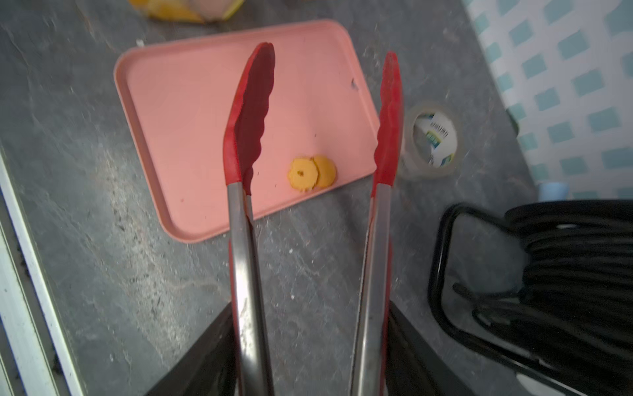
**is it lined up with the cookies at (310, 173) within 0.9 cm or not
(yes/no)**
No

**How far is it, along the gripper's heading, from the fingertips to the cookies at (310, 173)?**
I'd say 8.0 in.

